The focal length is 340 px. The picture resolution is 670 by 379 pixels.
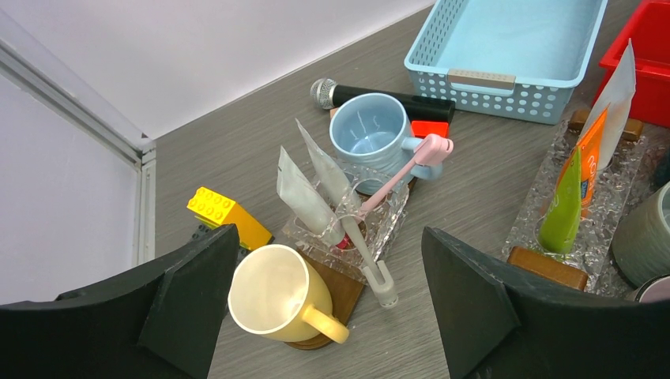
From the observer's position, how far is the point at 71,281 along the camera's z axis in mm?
481

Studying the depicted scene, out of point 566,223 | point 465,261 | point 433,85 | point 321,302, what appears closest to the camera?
point 465,261

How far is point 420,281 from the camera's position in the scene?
1.292ft

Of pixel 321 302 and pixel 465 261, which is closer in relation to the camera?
pixel 465 261

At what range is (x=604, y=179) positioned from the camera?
322 millimetres

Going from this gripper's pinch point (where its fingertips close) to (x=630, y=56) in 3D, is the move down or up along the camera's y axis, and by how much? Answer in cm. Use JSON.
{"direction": "up", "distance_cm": 11.9}

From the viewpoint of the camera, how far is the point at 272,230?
0.494 metres

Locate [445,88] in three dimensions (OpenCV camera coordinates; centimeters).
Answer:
(15.1, -14.0, 46.8)

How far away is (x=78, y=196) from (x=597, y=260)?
0.703 m

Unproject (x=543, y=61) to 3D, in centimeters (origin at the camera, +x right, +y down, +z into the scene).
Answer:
(30.2, -18.7, 49.1)

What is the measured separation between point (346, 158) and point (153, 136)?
20.48 inches

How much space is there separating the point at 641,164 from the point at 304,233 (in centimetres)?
38.6

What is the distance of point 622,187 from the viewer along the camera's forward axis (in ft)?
1.027

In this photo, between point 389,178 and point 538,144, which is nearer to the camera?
point 389,178

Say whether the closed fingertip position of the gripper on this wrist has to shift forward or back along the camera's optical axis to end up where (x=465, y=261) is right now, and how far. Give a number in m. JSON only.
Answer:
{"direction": "back", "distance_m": 0.049}

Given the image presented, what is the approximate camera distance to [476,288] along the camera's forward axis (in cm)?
9.3

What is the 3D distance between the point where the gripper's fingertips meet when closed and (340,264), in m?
0.230

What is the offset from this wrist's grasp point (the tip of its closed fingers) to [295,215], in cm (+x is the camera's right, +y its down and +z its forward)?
(-3.9, 0.8, 21.0)

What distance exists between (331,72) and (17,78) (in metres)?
0.502

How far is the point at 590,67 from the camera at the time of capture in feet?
1.535

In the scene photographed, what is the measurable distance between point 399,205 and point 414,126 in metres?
0.166

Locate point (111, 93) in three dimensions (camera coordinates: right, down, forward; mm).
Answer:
(-410, -178, 621)

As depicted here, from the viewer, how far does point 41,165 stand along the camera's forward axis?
515mm

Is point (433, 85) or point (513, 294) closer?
point (513, 294)

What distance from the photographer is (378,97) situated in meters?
0.404

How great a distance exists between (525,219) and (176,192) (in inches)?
21.08

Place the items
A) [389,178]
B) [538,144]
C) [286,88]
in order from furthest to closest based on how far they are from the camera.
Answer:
[286,88] → [538,144] → [389,178]
